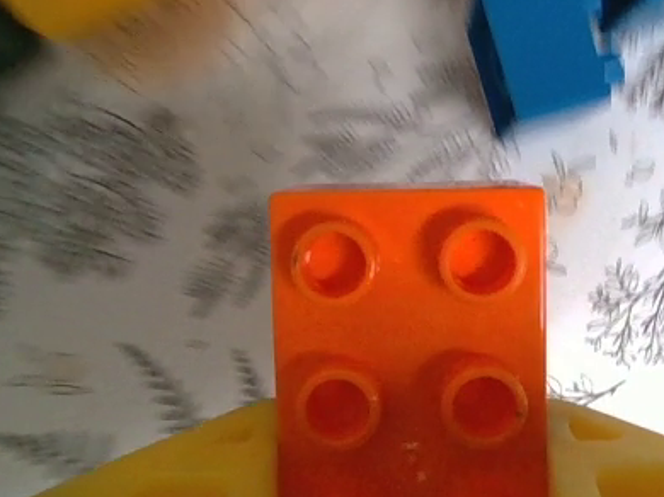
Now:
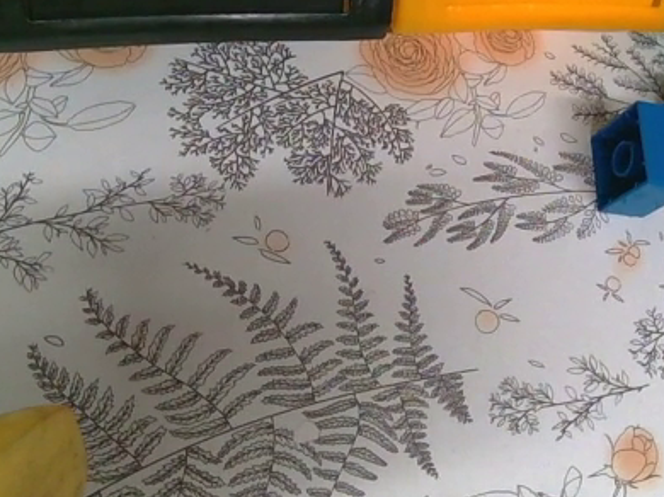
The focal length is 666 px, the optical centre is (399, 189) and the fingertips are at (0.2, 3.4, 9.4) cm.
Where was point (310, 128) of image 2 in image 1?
[50, 194]
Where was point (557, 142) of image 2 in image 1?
[410, 56]
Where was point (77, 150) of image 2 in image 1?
out of view
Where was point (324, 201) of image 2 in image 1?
[102, 291]
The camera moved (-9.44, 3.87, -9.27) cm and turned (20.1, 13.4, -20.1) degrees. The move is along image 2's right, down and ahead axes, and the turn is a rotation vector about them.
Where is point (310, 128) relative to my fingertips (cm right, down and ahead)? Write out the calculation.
In image 1: (50, 194)
Lens distortion: small
With the camera's turn undone = (50, 194) rotated by (-20.1, -13.4, 20.1) degrees = (-217, 273)
Parallax in x = -217 - 310 = -527 px
Pixels from centre = -217 - 399 = -616 px
Depth = (focal length * move right - pixels from centre * move ahead) / parallax = (666 * (-9.44) - (-616) * (-9.27)) / (-527) = (-6287.04 - 5710.32) / (-527) = -11997.36 / (-527) = 22.8 cm
Right of the camera = (x - centre x) * depth / focal length = (310 - 399) * 22.8 / 666 = -3.0 cm
Down from the camera = (y - centre y) * depth / focal length = (128 - 189) * 22.8 / 666 = -2.1 cm
Offset = (right, down, depth) - fingertips = (-3.0, -2.1, 22.8) - (0.2, 3.4, 9.4) = (-3.2, -5.5, 13.4) cm
If I closed now, would that point be between the fingertips? no
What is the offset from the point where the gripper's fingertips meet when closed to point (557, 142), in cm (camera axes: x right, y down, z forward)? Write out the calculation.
In image 1: (410, 56)
Lens distortion: small
With the camera's turn undone = (410, 56) rotated by (-20.1, -13.4, 20.1) degrees = (259, 272)
Parallax in x = 259 - 557 = -298 px
Pixels from centre = 259 - 399 = -140 px
Depth = (focal length * move right - pixels from centre * move ahead) / parallax = (666 * (-9.44) - (-140) * (-9.27)) / (-298) = (-6287.04 - 1297.8) / (-298) = -7584.84 / (-298) = 25.5 cm
Right of the camera = (x - centre x) * depth / focal length = (557 - 399) * 25.5 / 666 = 6.0 cm
Down from the camera = (y - centre y) * depth / focal length = (142 - 189) * 25.5 / 666 = -1.8 cm
Offset = (right, down, depth) - fingertips = (6.0, -1.8, 25.5) - (0.2, 3.4, 9.4) = (5.8, -5.2, 16.1) cm
If I closed now, would that point be between the fingertips? no
